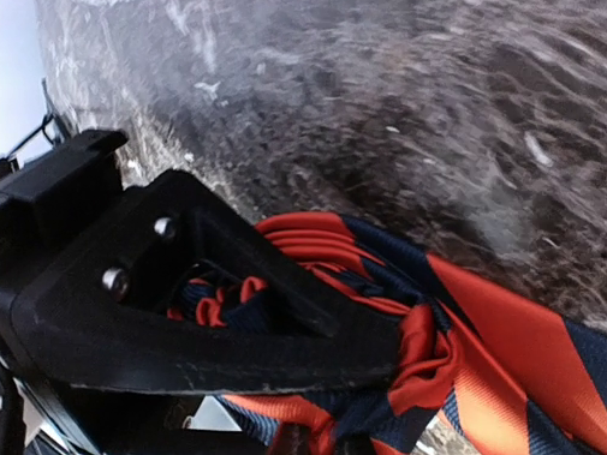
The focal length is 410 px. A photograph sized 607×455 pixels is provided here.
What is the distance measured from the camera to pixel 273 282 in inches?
3.85

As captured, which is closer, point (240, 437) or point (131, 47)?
point (240, 437)

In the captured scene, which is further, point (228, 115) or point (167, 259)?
point (228, 115)

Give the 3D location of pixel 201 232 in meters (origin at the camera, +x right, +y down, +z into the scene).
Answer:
(-0.027, 0.001, 0.108)

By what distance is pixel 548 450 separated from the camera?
0.250ft

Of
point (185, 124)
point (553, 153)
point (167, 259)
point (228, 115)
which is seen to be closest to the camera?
point (553, 153)

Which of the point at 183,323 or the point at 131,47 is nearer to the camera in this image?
the point at 183,323

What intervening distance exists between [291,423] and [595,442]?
2.84 inches

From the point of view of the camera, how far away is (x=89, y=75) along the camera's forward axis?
0.281 meters

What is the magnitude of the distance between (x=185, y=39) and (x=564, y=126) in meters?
0.139

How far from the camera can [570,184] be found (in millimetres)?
65

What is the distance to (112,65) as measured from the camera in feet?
0.752

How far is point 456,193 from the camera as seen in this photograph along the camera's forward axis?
0.283 feet

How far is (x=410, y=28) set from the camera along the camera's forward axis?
77 millimetres

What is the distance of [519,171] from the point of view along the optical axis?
0.072 meters

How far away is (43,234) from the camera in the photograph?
90 millimetres

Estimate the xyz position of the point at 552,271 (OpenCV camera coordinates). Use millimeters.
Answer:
(51, 9, 74)

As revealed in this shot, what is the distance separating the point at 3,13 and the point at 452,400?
2.244 ft

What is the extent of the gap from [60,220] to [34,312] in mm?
35

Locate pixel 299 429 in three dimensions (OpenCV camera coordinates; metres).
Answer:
(-0.001, 0.043, 0.081)

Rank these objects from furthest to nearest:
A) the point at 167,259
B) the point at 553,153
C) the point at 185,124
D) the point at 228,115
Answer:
the point at 185,124, the point at 228,115, the point at 167,259, the point at 553,153

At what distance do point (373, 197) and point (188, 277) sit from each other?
0.177 ft

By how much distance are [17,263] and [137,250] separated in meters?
0.032
